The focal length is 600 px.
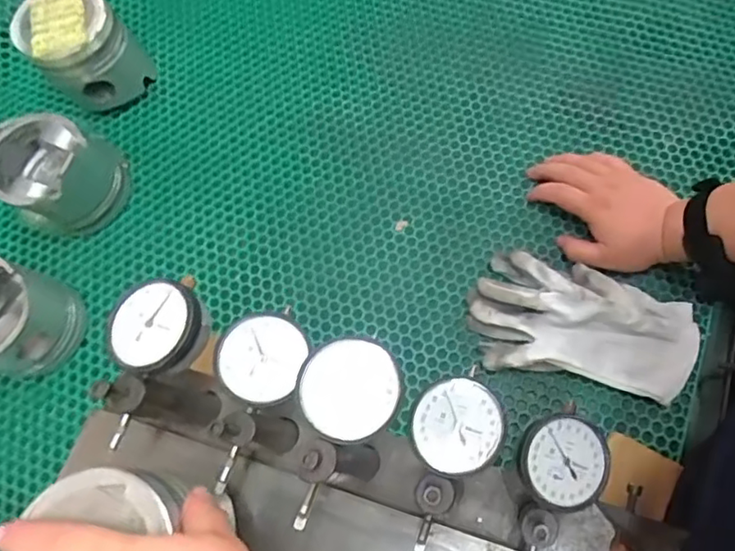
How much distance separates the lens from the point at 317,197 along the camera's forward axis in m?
0.66

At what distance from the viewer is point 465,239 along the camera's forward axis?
606 millimetres

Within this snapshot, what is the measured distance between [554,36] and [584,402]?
0.47 meters

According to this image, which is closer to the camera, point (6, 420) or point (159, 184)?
point (6, 420)

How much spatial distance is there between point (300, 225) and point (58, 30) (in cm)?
30.3

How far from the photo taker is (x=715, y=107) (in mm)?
618

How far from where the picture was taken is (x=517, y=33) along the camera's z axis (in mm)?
728

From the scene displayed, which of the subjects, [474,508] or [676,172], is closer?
[474,508]

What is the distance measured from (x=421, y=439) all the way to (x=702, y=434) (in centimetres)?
32.9

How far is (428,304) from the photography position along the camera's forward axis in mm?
584

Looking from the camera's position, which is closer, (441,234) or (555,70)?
(441,234)

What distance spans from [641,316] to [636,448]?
0.12m

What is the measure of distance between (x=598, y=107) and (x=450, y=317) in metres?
0.31

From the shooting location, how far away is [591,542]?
0.37 m

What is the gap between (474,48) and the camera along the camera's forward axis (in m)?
0.72

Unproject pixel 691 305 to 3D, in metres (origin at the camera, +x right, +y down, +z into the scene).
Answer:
(0.309, 0.029, 0.530)

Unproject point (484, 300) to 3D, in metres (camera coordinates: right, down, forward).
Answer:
(0.111, 0.024, 0.556)

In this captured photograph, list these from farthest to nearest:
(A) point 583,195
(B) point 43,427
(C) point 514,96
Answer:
1. (C) point 514,96
2. (B) point 43,427
3. (A) point 583,195

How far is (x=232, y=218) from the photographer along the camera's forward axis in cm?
66.3

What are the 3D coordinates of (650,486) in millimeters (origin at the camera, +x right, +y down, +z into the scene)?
(236, 177, 468)

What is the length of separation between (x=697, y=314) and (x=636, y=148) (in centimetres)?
20.1

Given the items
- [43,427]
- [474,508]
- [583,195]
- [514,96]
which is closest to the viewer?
[474,508]

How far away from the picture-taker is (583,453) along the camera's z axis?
34.0 cm
